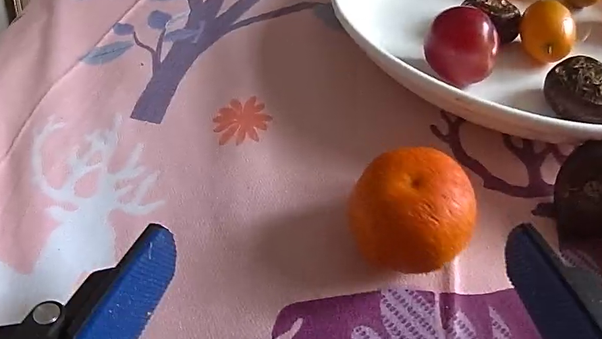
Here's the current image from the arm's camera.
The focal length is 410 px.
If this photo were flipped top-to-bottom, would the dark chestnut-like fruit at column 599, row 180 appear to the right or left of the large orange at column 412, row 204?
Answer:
right
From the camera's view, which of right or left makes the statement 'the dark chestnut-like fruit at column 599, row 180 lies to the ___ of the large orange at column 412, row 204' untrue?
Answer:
left
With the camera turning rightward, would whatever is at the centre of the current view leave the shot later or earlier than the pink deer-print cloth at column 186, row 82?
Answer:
later
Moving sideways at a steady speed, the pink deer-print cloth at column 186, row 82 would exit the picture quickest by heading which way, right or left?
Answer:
left
